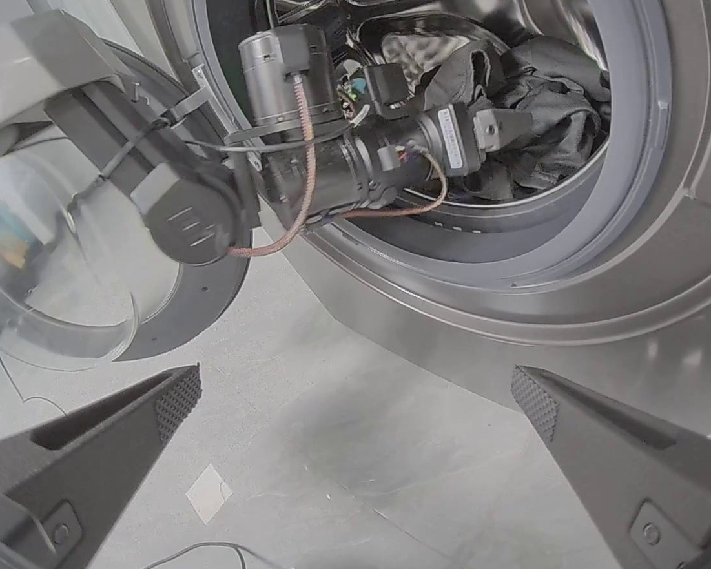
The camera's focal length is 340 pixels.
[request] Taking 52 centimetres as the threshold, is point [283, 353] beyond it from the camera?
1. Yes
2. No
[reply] 1
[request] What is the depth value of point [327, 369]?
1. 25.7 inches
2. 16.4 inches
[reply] 1
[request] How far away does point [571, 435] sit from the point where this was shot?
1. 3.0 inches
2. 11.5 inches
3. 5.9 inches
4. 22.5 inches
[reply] 1
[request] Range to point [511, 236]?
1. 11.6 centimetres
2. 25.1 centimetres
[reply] 2
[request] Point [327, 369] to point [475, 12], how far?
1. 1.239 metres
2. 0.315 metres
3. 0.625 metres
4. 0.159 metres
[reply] 3
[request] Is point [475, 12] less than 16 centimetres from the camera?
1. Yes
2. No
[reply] 2
